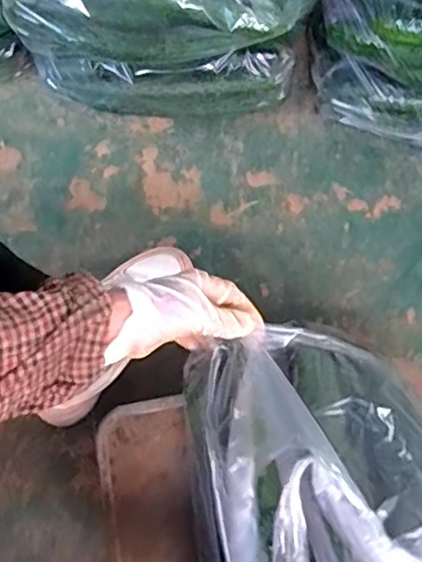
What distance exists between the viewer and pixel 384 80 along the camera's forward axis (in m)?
0.771

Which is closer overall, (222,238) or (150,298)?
(150,298)

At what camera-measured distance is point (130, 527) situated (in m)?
0.583

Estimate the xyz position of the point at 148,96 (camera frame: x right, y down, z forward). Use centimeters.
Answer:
(-8.5, -25.3, 77.9)

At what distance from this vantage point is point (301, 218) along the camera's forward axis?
81.5cm

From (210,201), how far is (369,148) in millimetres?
254

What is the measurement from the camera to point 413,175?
0.852m

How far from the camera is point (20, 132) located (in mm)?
847

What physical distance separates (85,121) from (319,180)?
356 millimetres

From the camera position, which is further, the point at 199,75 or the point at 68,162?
the point at 68,162

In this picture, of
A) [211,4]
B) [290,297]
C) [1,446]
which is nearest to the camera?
[211,4]

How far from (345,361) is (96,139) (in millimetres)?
523

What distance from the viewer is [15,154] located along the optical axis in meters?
0.823

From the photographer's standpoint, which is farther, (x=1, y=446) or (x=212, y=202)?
(x=212, y=202)

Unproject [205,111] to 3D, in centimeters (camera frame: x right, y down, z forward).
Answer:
(-0.7, -24.0, 80.7)

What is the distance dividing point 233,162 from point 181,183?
85 mm

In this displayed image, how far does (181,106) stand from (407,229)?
359 millimetres

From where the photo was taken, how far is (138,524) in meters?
0.582

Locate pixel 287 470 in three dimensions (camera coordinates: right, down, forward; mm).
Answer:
(52, 129, 419)

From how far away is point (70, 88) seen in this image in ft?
2.653

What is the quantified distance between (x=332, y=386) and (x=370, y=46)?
0.447 m

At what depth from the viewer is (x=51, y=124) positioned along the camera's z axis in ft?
2.792

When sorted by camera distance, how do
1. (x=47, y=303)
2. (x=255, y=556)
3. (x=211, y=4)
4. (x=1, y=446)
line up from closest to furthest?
(x=47, y=303) < (x=255, y=556) < (x=211, y=4) < (x=1, y=446)
